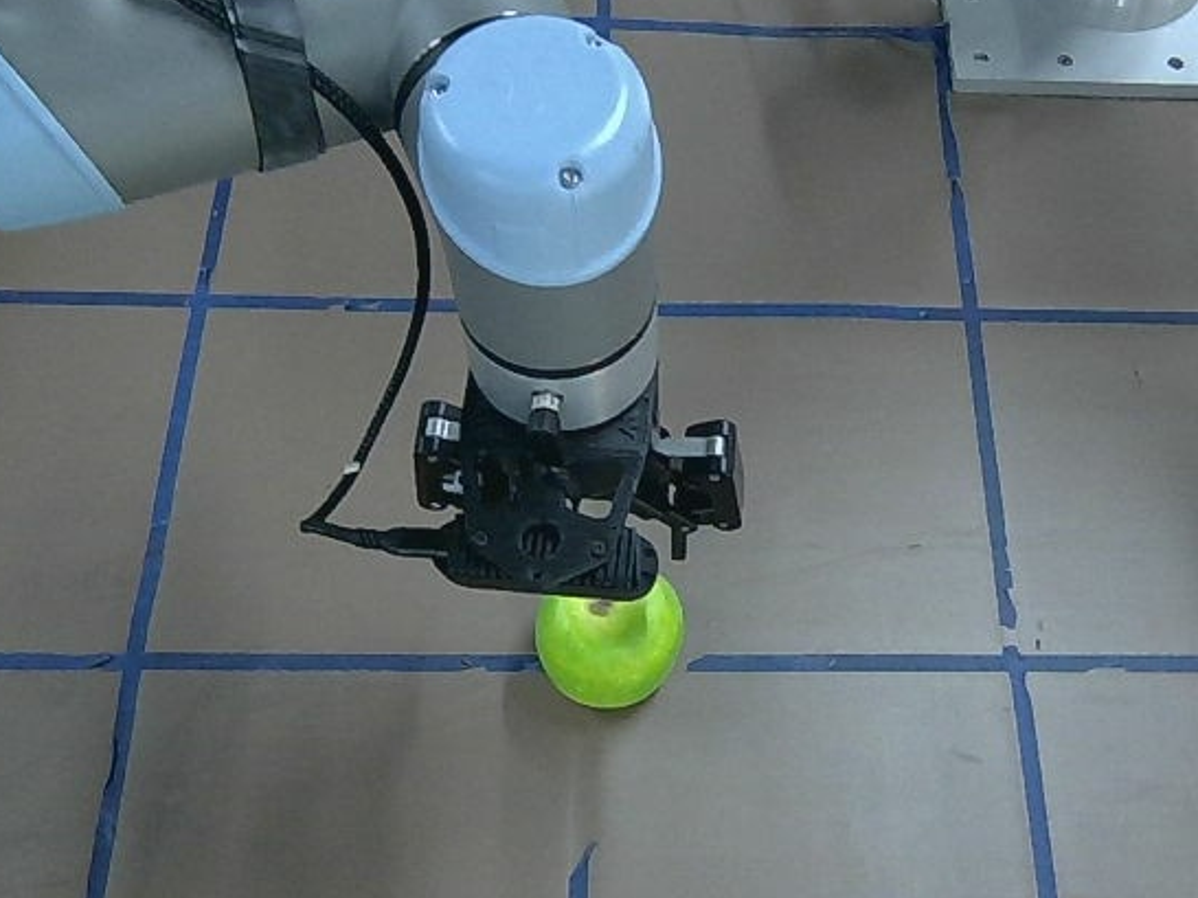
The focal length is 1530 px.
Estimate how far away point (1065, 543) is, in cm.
90.5
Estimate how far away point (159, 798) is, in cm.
80.2
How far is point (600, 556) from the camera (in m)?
0.59
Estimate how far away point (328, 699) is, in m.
0.84
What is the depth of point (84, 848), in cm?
79.3
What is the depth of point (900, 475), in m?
0.92
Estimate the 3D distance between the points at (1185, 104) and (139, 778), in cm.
81.0
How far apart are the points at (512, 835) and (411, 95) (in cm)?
42.4
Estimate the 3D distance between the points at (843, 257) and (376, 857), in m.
0.47
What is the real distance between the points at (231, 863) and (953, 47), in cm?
71.3
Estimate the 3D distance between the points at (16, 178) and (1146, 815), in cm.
63.4
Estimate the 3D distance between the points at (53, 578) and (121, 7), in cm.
44.9
